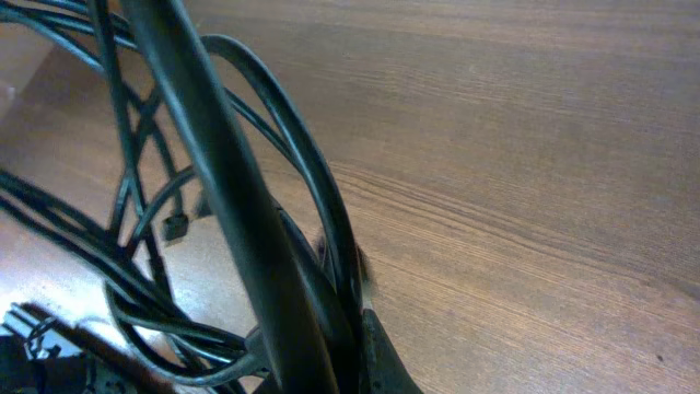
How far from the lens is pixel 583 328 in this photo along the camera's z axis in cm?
35.3

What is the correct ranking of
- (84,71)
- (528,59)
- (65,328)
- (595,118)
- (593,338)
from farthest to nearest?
(84,71) → (65,328) → (528,59) → (595,118) → (593,338)

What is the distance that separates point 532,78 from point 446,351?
35.8 cm

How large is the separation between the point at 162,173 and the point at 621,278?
2.073ft

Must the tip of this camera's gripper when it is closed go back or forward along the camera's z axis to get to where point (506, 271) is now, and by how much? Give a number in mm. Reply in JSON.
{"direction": "forward", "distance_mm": 296}

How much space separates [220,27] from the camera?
2.188 ft

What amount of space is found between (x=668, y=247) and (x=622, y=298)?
2.78 inches

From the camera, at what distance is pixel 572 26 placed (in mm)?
471

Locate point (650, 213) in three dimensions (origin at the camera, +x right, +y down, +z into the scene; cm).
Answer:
(32.1, 1.9, 37.2)

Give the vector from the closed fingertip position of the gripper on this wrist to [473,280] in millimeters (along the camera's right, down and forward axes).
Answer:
(141, 60, 302)

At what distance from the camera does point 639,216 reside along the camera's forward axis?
0.374m

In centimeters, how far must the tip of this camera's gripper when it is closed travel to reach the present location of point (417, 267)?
33.7

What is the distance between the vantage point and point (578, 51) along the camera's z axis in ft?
1.499

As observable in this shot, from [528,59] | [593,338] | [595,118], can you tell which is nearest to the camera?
[593,338]

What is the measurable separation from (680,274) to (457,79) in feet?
1.081

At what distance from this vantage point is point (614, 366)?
0.337 meters

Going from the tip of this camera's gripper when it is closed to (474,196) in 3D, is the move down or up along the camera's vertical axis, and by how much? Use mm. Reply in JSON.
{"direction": "up", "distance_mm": 35}

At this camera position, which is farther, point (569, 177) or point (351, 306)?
point (569, 177)

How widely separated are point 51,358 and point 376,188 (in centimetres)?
46.2

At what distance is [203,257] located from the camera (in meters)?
0.502

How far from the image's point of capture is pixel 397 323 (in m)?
0.403

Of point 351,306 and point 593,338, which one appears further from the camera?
point 593,338

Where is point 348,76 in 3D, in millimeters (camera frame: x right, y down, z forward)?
(2, -184, 544)

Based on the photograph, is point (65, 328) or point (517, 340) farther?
point (65, 328)

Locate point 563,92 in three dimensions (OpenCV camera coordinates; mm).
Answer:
(273, -130, 443)

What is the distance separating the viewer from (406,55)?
20.81 inches

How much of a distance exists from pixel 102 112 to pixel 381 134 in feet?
1.810
